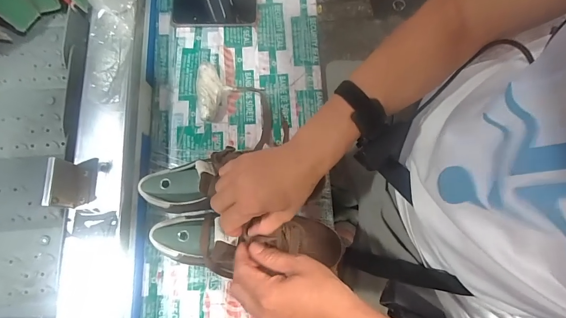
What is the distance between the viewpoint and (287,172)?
0.372 meters

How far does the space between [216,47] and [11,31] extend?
35.8 cm

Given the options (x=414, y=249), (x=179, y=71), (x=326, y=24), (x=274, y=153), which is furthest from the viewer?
(x=326, y=24)

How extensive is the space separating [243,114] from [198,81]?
97 mm

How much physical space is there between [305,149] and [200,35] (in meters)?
0.391

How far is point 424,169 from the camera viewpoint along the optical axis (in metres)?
0.408

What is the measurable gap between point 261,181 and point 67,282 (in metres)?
0.328

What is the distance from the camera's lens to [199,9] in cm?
80.6

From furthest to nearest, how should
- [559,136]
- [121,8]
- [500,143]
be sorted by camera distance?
[121,8] → [500,143] → [559,136]

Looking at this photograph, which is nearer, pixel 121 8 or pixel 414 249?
pixel 414 249

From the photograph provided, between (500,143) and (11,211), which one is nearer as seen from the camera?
(500,143)

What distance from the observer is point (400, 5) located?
1.436 metres

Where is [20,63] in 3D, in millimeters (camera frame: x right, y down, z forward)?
(-467, -171, 573)

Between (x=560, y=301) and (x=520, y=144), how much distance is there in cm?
17.8

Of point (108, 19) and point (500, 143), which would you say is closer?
point (500, 143)

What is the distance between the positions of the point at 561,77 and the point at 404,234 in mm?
319

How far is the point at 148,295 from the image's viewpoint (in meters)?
0.517

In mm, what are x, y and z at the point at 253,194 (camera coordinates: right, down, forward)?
(-34, 41, 369)

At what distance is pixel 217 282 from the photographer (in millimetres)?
524

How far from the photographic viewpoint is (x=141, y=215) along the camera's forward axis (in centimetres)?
52.6

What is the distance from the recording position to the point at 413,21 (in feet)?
1.174

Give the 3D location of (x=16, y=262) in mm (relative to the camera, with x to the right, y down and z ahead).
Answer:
(-437, 170, 528)

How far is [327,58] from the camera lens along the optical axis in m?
1.409
